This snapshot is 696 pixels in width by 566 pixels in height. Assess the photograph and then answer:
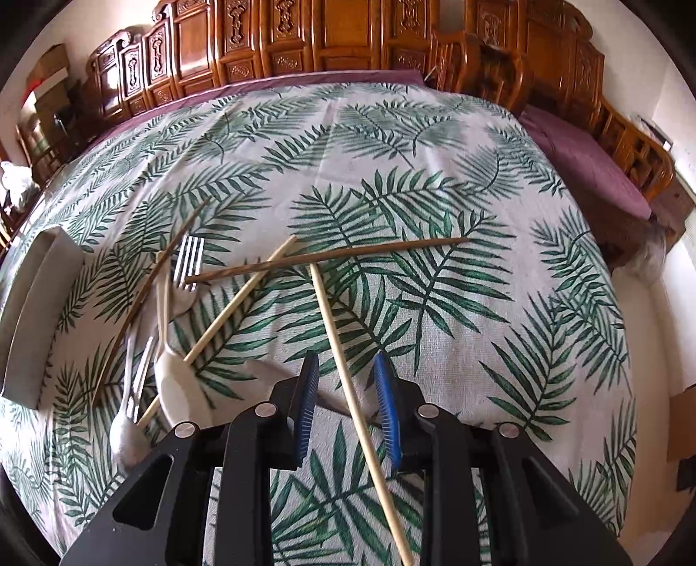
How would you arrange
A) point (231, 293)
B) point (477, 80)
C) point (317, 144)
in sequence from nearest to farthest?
point (231, 293), point (317, 144), point (477, 80)

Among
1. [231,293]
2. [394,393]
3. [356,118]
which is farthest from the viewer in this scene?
[356,118]

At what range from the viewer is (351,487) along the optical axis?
110 mm

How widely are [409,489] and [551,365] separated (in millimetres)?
118

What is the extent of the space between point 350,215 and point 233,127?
10.23 inches

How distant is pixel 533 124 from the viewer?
49.3 centimetres

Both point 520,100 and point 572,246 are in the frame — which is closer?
point 572,246

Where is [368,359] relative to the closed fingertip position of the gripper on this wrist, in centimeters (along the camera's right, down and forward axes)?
(1.1, 0.0, 1.6)

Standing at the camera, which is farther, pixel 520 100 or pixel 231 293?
pixel 520 100

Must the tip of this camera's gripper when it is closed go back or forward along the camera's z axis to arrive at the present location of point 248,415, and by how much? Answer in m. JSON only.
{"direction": "back", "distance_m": 0.056}

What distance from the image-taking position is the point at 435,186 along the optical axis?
21.7 cm

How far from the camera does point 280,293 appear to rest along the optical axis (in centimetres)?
16.7

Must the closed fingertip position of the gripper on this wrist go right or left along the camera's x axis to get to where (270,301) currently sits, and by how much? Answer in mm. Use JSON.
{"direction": "left", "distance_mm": 48}

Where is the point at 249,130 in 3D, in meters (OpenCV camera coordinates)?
(-0.129, -0.216, 0.291)

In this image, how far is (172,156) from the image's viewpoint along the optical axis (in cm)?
28.2

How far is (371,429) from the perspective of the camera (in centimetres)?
12.6

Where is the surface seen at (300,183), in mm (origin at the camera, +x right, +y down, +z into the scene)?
(-40, -97, 221)

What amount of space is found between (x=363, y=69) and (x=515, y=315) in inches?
42.39

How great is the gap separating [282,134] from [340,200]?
15.2cm

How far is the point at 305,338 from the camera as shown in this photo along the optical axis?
0.499 feet

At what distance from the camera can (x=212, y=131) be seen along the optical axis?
11.95 inches

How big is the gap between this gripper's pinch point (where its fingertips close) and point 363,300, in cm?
4.8

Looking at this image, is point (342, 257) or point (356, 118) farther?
point (356, 118)

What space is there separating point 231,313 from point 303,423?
0.105 meters

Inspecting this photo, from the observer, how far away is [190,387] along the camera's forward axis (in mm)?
125

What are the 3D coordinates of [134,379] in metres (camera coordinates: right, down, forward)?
(-0.148, 0.060, 0.137)

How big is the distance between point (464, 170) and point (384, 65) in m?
0.909
